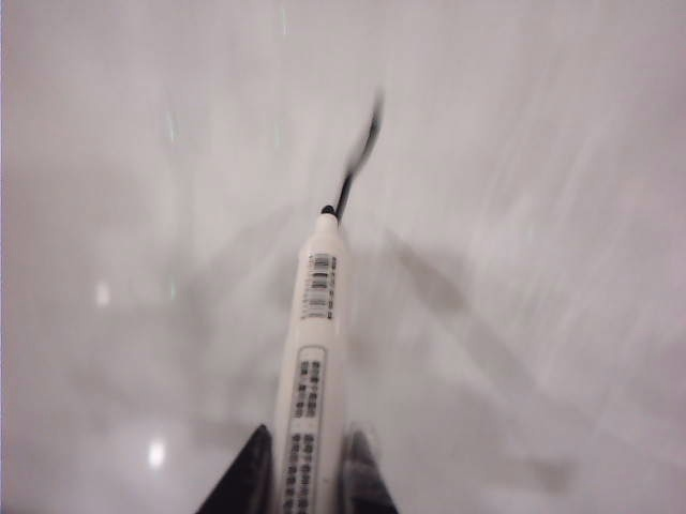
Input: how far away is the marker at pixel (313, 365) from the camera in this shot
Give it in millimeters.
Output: 106 millimeters.
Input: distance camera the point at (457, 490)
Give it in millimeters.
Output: Its depth is about 236 millimeters.
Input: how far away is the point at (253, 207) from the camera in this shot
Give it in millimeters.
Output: I'd estimate 196 millimeters.
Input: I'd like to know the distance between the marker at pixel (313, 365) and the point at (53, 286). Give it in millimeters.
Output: The distance is about 187 millimeters.
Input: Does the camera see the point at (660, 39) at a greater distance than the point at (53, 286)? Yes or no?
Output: no
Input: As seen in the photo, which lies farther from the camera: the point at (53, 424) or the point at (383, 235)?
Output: the point at (53, 424)
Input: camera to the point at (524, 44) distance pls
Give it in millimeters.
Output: 154 millimeters, roughly.
